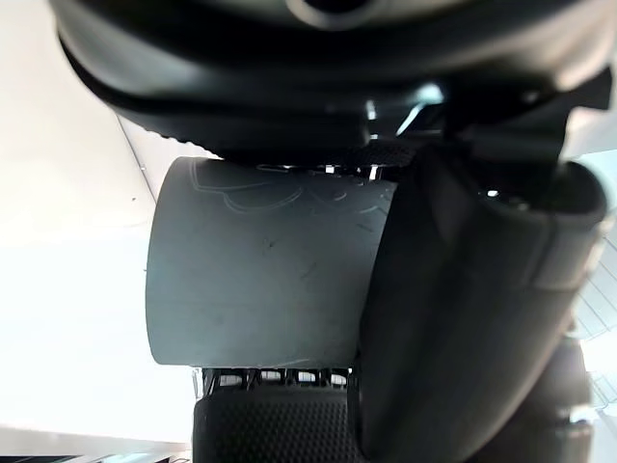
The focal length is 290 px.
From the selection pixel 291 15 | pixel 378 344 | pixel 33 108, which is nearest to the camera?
pixel 291 15

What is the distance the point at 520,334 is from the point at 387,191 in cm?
5.0

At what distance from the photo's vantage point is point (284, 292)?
2.98 inches

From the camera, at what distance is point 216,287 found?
76mm

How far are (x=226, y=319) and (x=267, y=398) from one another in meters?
0.02

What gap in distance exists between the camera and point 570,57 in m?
0.04

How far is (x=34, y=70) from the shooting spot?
10.50 inches

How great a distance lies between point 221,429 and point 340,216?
2.50 inches

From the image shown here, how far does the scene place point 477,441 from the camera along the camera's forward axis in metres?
0.06

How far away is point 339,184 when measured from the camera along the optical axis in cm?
8.5

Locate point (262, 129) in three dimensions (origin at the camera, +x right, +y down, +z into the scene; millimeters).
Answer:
(-13, -25, 60)

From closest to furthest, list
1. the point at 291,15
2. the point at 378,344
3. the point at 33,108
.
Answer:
the point at 291,15 → the point at 378,344 → the point at 33,108

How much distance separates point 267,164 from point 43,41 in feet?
1.35

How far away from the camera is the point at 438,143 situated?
54 mm

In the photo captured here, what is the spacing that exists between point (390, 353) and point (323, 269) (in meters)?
0.03

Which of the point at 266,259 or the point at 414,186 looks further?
the point at 266,259

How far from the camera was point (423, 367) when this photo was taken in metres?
0.06

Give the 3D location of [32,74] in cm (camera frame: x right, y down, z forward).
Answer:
(-27.6, -16.4, 26.3)

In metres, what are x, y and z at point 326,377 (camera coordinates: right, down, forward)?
(0.001, 0.037, 0.083)

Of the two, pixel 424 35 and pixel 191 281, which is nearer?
pixel 424 35

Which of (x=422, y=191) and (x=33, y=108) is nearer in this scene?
(x=422, y=191)

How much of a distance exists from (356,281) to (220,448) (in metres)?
0.05

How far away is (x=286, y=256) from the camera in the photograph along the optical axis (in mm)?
77
